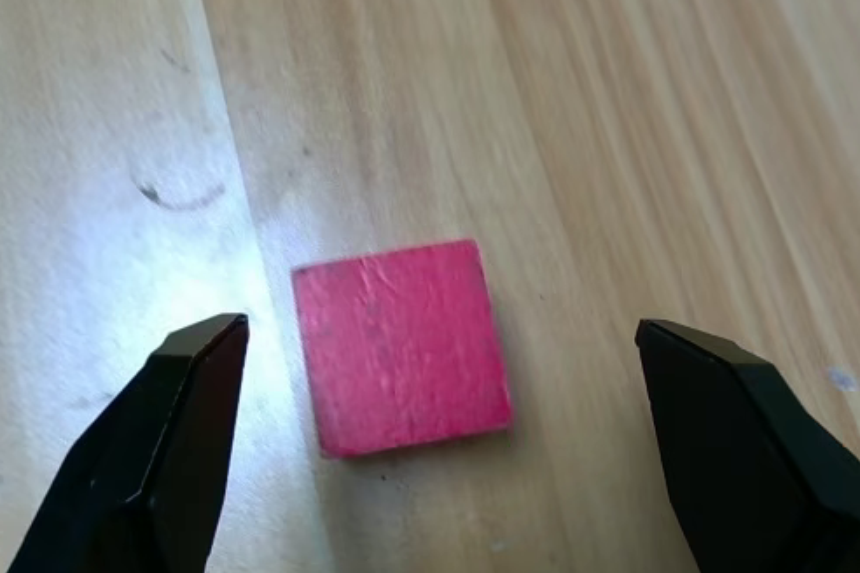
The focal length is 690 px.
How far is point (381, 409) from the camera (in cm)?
13.8
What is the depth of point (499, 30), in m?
0.194
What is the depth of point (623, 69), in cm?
19.1
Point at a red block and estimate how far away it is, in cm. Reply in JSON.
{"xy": [402, 348], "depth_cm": 14.1}
